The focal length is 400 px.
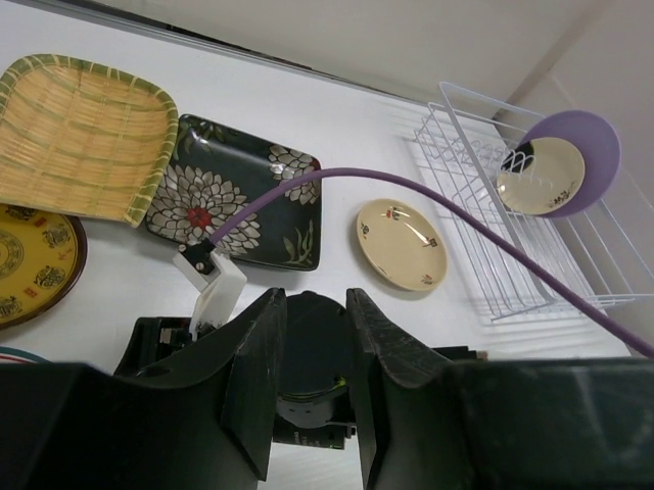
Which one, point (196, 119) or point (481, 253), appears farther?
point (481, 253)

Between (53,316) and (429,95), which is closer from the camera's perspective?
(53,316)

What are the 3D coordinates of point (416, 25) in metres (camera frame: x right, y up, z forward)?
(0.157, 0.409, 0.718)

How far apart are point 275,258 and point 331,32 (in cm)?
45.7

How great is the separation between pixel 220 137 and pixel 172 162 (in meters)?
0.079

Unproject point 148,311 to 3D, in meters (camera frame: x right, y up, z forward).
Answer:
(-0.169, -0.057, 0.372)

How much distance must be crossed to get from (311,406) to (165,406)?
0.156 metres

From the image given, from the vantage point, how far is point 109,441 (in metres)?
0.042

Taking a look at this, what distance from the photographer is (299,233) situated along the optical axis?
485 millimetres

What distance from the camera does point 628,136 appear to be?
2.510 ft

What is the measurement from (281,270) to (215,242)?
16.6 cm

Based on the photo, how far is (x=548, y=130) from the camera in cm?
73.8

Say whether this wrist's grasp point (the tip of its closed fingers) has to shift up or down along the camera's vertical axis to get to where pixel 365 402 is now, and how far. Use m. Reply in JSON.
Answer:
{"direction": "down", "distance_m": 0.020}

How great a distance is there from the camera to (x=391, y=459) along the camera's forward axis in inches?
2.69

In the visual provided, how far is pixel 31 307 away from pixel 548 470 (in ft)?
1.299

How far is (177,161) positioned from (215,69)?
8.57 inches

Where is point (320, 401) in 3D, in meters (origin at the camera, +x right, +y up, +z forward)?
(-0.004, -0.073, 0.191)

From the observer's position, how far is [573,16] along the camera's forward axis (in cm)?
79.7

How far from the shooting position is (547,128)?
0.740 meters

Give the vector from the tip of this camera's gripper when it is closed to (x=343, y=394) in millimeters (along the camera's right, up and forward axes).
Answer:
(13, -55, 49)

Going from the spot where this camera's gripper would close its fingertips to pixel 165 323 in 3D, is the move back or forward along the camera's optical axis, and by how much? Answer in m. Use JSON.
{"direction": "forward", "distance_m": 0.107}

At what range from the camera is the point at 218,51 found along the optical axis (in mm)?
620

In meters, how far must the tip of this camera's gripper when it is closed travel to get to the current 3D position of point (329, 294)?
0.329

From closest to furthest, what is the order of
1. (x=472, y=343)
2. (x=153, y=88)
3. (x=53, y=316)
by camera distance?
(x=53, y=316) < (x=153, y=88) < (x=472, y=343)

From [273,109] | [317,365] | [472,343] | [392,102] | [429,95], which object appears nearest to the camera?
[317,365]

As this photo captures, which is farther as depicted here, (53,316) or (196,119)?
(196,119)

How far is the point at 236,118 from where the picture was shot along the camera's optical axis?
0.560 m
